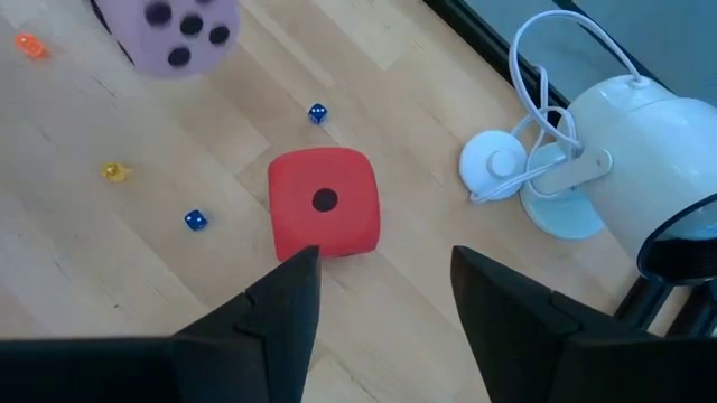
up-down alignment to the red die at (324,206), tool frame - Down by 4.0cm.
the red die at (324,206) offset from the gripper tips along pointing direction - 14.5cm.
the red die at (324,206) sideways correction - Left by 3.4cm.
